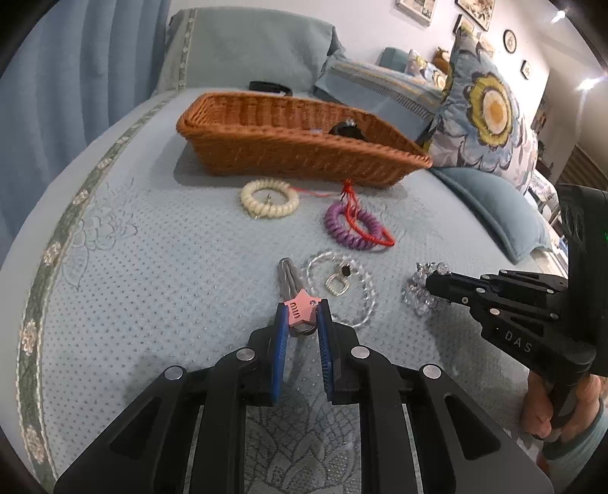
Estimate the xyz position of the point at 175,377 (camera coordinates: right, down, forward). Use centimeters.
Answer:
(-4.3, 4.2, 6.2)

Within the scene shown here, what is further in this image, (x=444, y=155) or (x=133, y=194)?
(x=444, y=155)

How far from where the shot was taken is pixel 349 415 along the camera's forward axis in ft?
0.34

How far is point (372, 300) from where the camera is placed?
0.524 ft

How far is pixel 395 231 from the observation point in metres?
0.22

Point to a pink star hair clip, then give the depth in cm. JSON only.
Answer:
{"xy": [300, 309], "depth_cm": 12.9}

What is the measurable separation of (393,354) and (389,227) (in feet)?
0.44

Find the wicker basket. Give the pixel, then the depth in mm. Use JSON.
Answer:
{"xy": [289, 152], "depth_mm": 210}

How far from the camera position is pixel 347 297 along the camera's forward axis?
157mm

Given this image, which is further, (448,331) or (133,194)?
(133,194)

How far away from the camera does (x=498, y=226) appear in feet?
1.08

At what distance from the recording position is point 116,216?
6.40 inches

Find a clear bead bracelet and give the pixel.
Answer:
(342, 287)

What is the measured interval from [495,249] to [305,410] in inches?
15.21

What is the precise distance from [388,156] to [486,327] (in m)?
0.18

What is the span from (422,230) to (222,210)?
210 mm

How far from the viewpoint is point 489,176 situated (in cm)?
38.4

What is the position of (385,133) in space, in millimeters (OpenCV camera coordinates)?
(128, -182, 315)

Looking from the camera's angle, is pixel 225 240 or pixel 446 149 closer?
pixel 225 240

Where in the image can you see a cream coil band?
(270, 198)

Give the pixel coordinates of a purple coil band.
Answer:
(352,226)

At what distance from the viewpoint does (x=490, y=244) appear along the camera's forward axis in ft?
0.98
